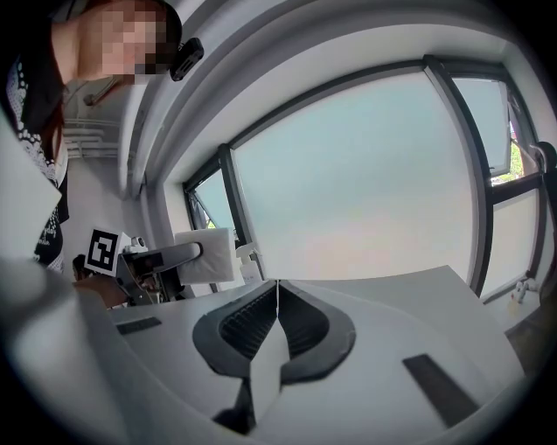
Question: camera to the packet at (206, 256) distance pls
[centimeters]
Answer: 19.0 cm

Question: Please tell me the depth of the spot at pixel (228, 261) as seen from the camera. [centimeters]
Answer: 19.7 cm

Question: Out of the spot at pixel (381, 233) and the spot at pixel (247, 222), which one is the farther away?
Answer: the spot at pixel (247, 222)

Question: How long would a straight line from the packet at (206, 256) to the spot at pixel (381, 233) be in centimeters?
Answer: 84.3 cm

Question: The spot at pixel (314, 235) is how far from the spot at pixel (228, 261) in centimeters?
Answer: 74.2 cm

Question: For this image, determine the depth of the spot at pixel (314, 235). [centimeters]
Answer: 86.7 cm

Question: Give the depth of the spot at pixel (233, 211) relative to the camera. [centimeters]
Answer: 104.5 cm

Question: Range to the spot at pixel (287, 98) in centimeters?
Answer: 63.8 cm

